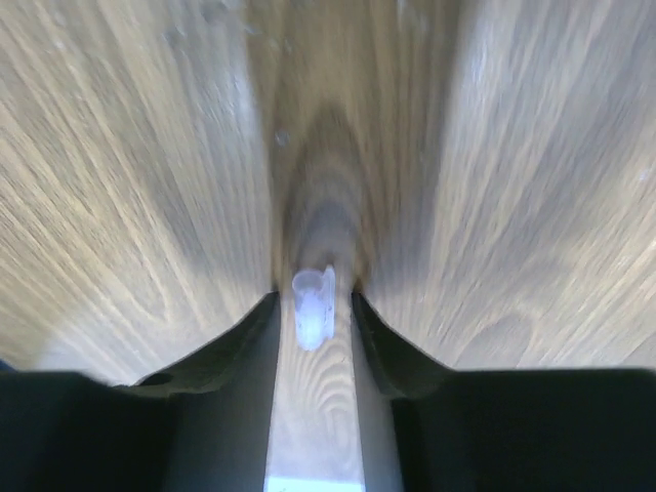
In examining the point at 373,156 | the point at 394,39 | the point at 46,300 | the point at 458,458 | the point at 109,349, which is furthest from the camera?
the point at 109,349

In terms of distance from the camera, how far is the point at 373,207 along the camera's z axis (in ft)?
0.374

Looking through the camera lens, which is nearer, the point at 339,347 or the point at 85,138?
the point at 85,138

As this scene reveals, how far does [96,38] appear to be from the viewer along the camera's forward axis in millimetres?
82

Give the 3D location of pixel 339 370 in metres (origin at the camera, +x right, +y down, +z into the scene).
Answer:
(0.005, 0.062, 0.204)

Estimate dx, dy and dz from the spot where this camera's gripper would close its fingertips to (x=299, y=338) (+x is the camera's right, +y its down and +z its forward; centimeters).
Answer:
(-0.6, 1.6, 0.7)

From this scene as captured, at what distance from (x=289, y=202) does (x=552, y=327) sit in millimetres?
117

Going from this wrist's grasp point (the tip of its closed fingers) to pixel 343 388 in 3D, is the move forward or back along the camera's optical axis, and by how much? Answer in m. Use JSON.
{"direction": "forward", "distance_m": 0.075}

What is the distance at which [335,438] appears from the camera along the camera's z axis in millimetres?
301

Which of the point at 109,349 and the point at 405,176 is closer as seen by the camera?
the point at 405,176

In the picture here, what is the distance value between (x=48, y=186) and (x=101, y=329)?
9.3 centimetres

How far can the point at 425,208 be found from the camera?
4.43 inches

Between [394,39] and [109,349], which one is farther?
[109,349]

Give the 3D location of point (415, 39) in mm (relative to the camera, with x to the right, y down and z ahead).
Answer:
(17, -41, 78)

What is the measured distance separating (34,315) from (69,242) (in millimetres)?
70

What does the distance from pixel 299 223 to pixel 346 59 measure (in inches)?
2.03

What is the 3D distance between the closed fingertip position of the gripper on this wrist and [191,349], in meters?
0.083

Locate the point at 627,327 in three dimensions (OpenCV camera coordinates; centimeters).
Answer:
(11.5, 3.1, 15.5)

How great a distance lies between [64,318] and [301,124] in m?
0.155

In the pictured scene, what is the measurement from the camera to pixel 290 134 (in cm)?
9.7

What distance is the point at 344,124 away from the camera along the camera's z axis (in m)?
0.094

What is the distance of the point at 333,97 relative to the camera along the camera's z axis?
3.48 inches

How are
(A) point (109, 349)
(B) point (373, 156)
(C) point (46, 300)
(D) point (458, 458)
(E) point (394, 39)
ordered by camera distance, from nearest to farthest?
1. (D) point (458, 458)
2. (E) point (394, 39)
3. (B) point (373, 156)
4. (C) point (46, 300)
5. (A) point (109, 349)

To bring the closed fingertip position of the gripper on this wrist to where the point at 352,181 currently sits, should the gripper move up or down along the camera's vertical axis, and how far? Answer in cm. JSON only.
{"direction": "up", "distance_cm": 3.7}

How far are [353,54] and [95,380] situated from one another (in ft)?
0.238

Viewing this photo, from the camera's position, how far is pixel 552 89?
8.4cm

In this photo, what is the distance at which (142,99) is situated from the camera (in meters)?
0.092
